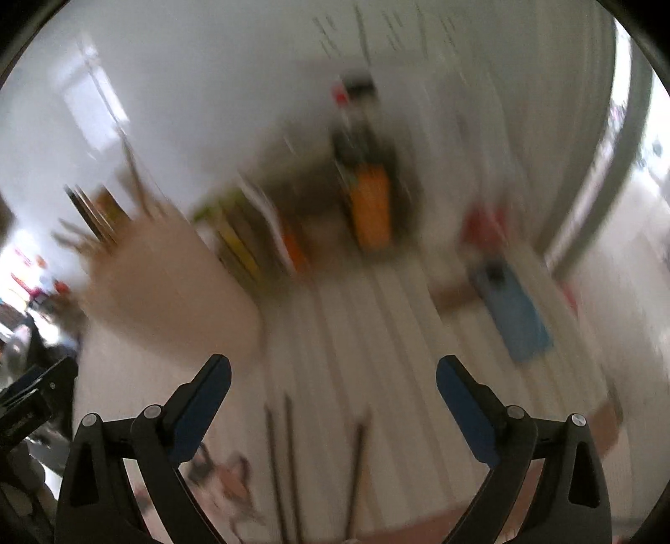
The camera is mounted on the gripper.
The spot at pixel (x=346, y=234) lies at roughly 33.7 centimeters from the camera.
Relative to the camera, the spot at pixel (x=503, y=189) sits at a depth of 27.2 centimeters.
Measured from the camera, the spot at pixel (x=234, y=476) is 25.4 centimeters away.
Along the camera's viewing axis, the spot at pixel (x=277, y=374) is 32.3 centimeters out.
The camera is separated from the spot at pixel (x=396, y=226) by 32.8 centimeters.
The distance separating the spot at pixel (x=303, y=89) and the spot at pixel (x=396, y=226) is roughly 22.9 centimeters.
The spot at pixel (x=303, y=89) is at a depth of 26.2 centimeters.
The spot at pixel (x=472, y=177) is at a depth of 25.7 centimeters.
